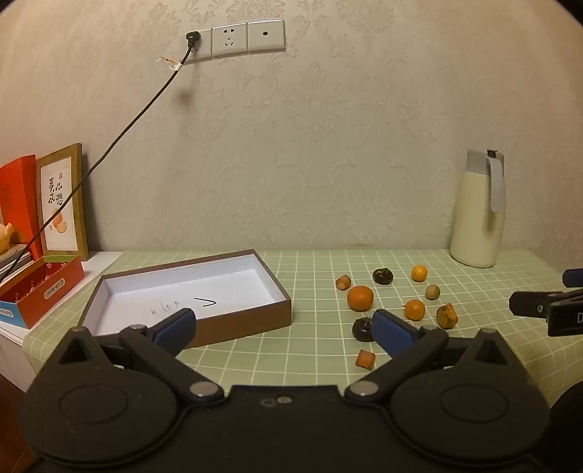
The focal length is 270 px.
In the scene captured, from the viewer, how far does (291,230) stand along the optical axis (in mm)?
670

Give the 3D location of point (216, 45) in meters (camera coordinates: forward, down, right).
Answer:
(0.501, -0.481, -0.167)

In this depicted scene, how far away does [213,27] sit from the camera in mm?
485

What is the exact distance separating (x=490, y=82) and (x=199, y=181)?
83.8 centimetres

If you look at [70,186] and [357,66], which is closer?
[357,66]

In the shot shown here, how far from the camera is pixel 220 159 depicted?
2.023 ft

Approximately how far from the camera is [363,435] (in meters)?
0.045

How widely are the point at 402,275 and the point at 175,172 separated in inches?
23.15

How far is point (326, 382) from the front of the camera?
0.290 meters

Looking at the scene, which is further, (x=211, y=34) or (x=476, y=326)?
(x=211, y=34)

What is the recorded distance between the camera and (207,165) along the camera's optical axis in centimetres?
62.3

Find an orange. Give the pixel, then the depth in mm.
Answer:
(360,298), 409 mm

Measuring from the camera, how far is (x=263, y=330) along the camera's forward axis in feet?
1.254

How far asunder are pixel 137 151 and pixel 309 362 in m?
0.654

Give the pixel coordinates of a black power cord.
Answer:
[120,134]

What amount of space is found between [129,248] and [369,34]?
87.2 centimetres

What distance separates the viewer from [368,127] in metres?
0.567

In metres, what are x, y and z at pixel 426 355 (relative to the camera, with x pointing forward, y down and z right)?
(0.073, 0.034, 0.044)

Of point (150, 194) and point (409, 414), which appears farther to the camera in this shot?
point (150, 194)
